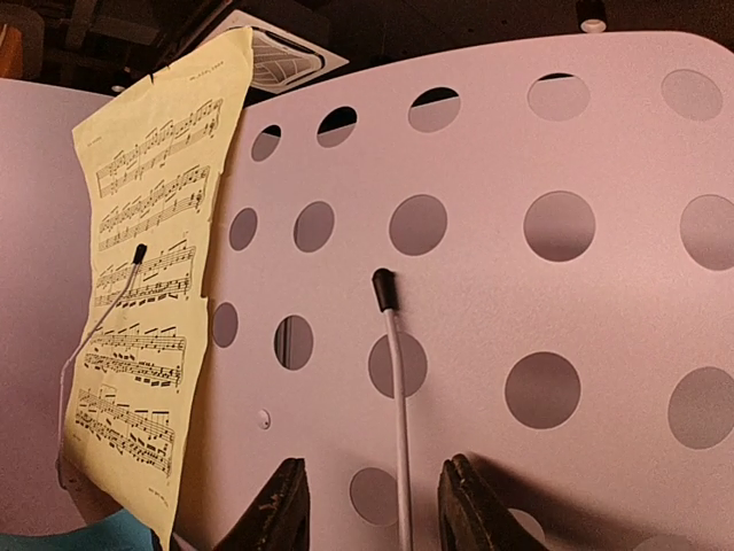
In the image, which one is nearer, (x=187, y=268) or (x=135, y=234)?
(x=187, y=268)

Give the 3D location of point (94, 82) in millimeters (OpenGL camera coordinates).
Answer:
(-2369, 1645, -2519)

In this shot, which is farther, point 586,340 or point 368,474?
point 368,474

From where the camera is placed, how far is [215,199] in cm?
18.7

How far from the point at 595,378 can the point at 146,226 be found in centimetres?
25.2

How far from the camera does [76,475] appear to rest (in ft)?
0.685

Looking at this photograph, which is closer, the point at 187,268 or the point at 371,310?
the point at 371,310

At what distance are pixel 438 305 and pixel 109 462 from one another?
9.43 inches

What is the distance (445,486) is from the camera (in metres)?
0.086

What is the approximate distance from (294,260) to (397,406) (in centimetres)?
7.0

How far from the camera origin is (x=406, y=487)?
0.096 m

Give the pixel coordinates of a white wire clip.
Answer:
(396, 379)

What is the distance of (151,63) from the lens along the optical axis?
258.9 cm

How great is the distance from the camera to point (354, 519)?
11.0cm

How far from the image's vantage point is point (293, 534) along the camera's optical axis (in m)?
0.079

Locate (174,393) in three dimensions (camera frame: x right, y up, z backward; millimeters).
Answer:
(-99, -61, -177)

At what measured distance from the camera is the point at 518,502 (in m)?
0.084

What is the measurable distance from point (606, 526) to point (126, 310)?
27.1cm
